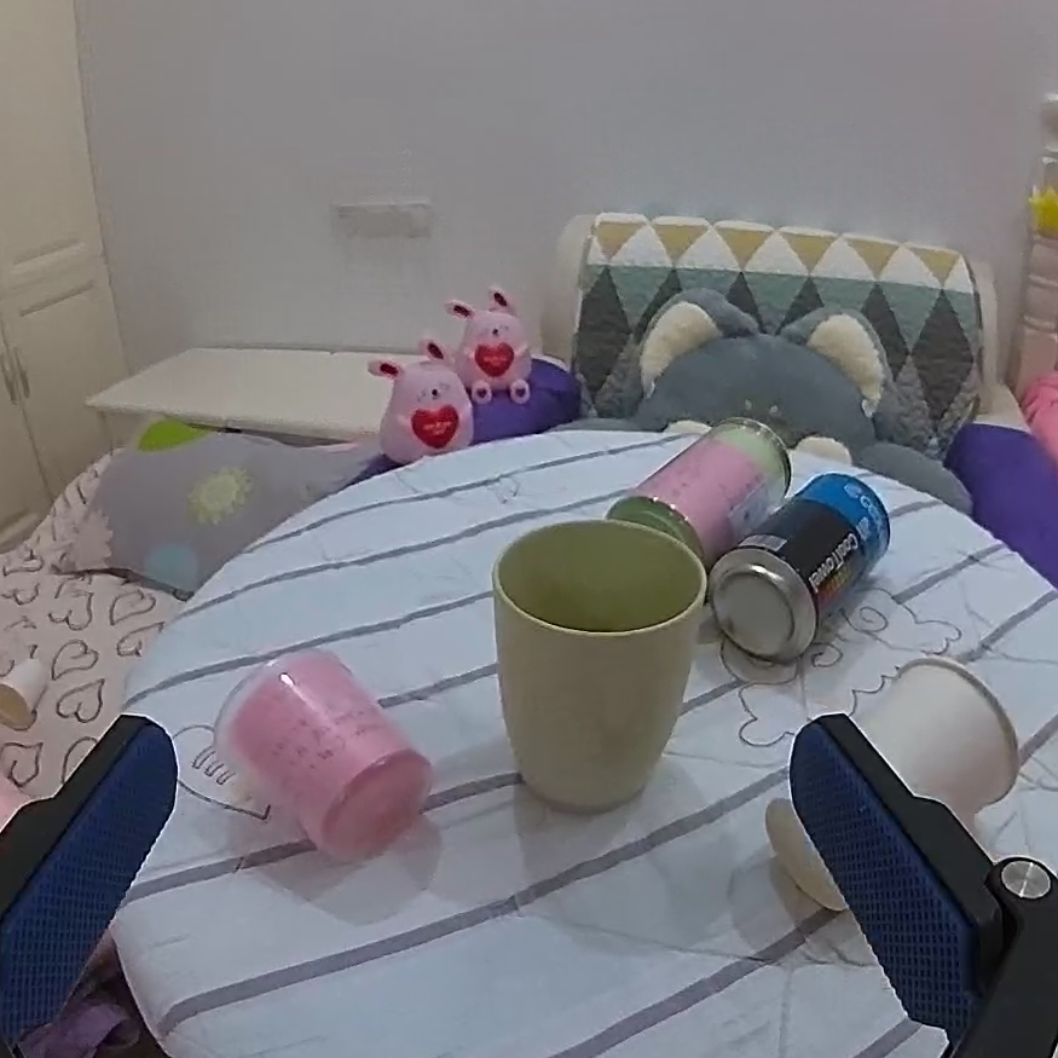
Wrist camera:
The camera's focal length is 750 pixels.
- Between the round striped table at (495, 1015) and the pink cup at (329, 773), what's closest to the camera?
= round striped table
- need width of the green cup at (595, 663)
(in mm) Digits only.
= 70
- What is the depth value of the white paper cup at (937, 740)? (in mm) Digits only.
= 223
